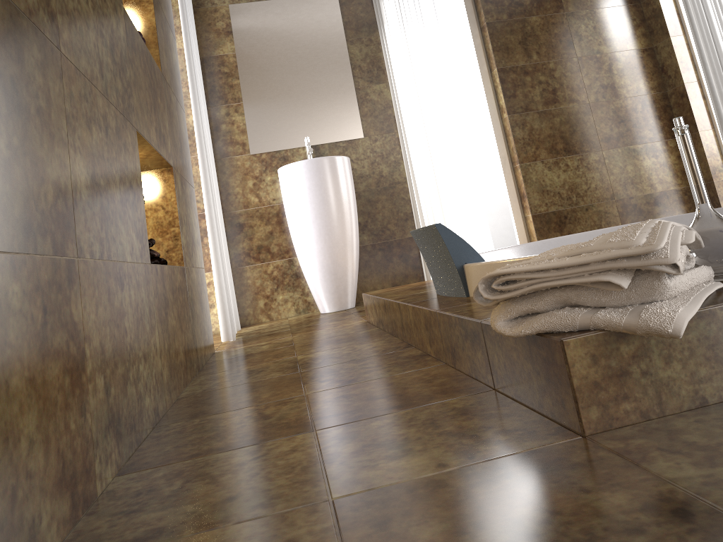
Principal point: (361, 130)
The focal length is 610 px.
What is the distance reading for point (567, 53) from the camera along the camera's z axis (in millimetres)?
4513

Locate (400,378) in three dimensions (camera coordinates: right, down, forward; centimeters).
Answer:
(9, 56, 137)

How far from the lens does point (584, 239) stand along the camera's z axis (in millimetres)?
2774

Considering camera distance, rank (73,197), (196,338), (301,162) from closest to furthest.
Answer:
(73,197), (196,338), (301,162)

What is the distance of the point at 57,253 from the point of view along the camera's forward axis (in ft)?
2.94

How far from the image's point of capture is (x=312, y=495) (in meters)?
0.76

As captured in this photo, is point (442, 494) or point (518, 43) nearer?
point (442, 494)

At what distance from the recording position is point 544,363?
34.8 inches

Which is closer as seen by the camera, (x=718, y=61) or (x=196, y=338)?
(x=196, y=338)

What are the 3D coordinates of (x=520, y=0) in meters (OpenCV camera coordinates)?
(1.19, -0.97, 4.56)

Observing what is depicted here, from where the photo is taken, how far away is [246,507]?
76 cm

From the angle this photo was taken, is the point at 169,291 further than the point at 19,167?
Yes

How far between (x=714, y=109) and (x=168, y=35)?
347 cm

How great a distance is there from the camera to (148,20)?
2298mm

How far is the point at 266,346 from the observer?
2.48 m

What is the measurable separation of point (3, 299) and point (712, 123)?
463cm

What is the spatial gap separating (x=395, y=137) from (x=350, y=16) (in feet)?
3.04

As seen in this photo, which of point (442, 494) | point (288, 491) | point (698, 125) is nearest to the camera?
point (442, 494)

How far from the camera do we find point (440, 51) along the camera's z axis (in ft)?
14.3

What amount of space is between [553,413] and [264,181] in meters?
3.26

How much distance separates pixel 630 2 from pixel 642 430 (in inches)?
176

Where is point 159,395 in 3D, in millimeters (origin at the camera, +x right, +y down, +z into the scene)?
(-472, 618, 1424)

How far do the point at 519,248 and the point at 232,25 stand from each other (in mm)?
2526
